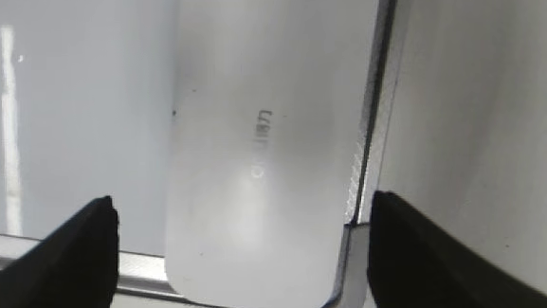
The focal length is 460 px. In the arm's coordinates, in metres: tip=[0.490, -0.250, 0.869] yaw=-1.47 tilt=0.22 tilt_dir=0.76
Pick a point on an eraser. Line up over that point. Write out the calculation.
Eraser: pixel (273, 117)
Where the gripper would land: (257, 165)
Error right in the picture ≈ 0.006 m
Error up in the picture ≈ 0.018 m
Picture right, in the arm's axes = (cos(yaw), sin(yaw)) = (cos(-1.47), sin(-1.47)) = (0.101, -0.995)
Picture up, in the arm's axes = (-sin(yaw), cos(yaw)) = (0.995, 0.101)
Move = error right × picture right + error up × picture up = 0.006 × (0.101, -0.995) + 0.018 × (0.995, 0.101) = (0.019, -0.004) m
New position = tip + move = (0.490, -0.250) + (0.019, -0.004) = (0.509, -0.254) m
Length of the move = √(0.019² + (-0.004)²) = 0.019 m
Lined up before the move (within 0.02 m)? 0.019 < 0.02, so yes
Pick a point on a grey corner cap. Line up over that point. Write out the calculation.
Grey corner cap: pixel (349, 307)
Where the gripper would land: (257, 165)
Error right in the picture ≈ 0.037 m
Error up in the picture ≈ -0.062 m
Picture right, in the arm's axes = (cos(yaw), sin(yaw)) = (cos(-1.47), sin(-1.47)) = (0.101, -0.995)
Picture up, in the arm's axes = (-sin(yaw), cos(yaw)) = (0.995, 0.101)
Move = error right × picture right + error up × picture up = 0.037 × (0.101, -0.995) + (-0.062) × (0.995, 0.101) = (-0.058, -0.043) m
New position = tip + move = (0.490, -0.250) + (-0.058, -0.043) = (0.432, -0.293) m
Length of the move = √((-0.058)² + (-0.043)²) = 0.072 m
Lined up before the move (within 0.02 m)? 0.072 ≥ 0.02, so no
